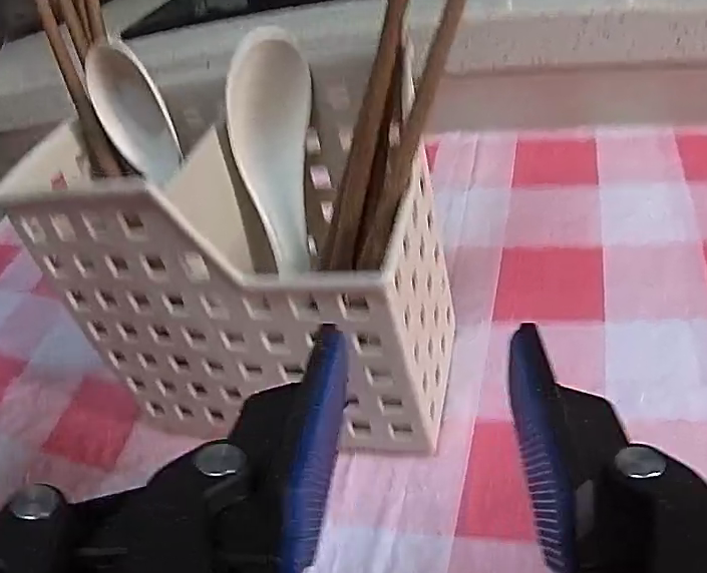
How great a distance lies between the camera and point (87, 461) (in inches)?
11.56

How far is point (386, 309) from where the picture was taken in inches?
7.47

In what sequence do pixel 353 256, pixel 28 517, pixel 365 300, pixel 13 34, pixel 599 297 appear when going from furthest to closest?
pixel 13 34 → pixel 599 297 → pixel 353 256 → pixel 365 300 → pixel 28 517

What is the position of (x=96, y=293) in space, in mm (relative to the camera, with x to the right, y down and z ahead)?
(-100, 5, 226)

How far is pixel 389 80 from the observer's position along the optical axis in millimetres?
205

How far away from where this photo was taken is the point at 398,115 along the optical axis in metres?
0.21

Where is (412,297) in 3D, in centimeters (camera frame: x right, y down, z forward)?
(2.0, 0.4, 21.4)

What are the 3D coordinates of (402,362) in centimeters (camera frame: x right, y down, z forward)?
(1.6, 2.6, 20.8)

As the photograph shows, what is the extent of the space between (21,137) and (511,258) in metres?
0.53

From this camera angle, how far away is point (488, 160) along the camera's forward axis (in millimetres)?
406

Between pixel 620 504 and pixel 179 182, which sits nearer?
pixel 620 504

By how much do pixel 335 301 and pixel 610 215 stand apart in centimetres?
21.4

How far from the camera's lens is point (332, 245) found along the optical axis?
0.739 ft

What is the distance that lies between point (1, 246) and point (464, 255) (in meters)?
0.41

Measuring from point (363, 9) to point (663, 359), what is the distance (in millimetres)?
322

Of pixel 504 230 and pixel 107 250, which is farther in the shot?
pixel 504 230

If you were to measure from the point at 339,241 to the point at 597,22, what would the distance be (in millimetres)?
244

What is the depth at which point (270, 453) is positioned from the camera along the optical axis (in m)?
0.09

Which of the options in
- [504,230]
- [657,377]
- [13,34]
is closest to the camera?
[657,377]

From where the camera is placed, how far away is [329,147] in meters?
0.25

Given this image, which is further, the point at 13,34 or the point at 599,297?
the point at 13,34

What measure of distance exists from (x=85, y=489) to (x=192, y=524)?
24.7 cm

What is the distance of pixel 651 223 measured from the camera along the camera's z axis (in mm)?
321
